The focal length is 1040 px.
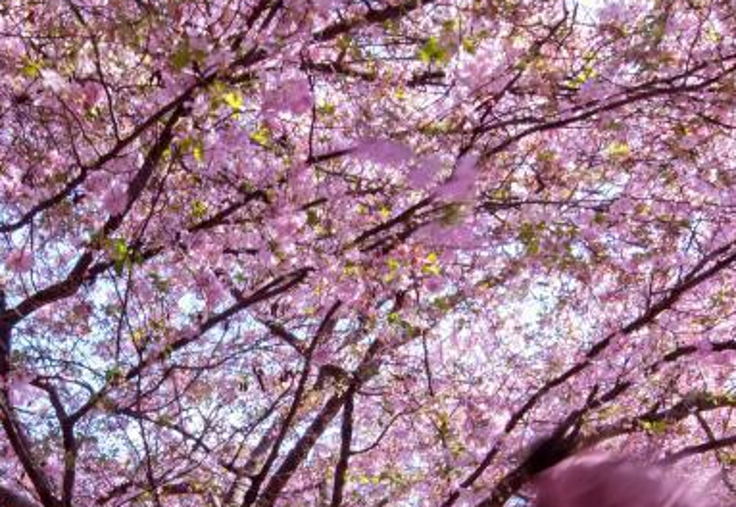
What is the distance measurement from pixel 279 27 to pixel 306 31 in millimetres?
176

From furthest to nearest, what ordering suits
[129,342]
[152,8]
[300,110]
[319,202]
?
[129,342]
[319,202]
[300,110]
[152,8]

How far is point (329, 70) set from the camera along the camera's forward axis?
4738 millimetres

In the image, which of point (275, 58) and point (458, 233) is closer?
point (275, 58)

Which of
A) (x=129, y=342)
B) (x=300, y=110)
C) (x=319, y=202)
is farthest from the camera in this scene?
(x=129, y=342)

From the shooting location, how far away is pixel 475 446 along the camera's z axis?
7038 millimetres

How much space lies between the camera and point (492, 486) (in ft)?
22.1

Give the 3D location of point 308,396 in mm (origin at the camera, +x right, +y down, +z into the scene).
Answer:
(-392, 931, 6747)

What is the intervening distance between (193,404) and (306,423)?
2.94 ft

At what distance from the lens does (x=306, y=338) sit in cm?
701

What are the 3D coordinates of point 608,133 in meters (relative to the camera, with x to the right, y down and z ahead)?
(1.14, -0.57, 5.48)

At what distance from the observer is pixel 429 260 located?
17.2ft

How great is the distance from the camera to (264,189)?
5.22 metres

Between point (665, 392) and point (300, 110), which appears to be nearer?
point (300, 110)

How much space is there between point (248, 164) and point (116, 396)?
209 centimetres

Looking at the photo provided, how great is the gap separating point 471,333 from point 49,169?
3889 millimetres

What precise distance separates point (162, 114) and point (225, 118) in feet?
1.06

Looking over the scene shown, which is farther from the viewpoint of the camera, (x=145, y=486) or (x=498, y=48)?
(x=145, y=486)

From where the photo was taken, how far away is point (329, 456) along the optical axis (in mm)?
8412

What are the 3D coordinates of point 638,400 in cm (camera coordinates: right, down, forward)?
(169, 96, 702)

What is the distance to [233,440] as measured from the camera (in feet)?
24.9

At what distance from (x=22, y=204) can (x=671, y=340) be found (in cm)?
394

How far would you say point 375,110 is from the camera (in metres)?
5.09
